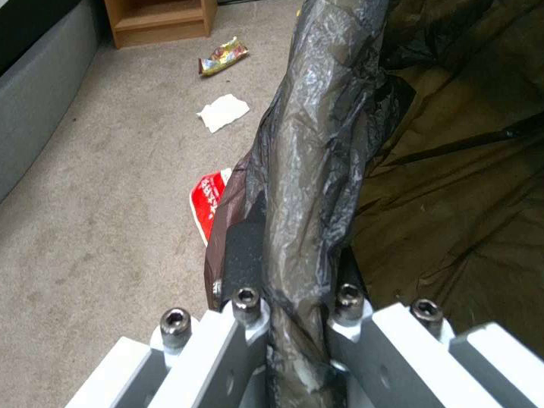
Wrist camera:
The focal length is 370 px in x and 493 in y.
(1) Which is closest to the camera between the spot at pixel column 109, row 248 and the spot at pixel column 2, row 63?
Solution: the spot at pixel column 109, row 248
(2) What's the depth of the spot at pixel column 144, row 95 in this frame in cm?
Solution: 107.1 cm
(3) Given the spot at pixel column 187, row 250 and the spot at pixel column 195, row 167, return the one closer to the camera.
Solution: the spot at pixel column 187, row 250
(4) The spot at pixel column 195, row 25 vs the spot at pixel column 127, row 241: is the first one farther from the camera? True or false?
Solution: true
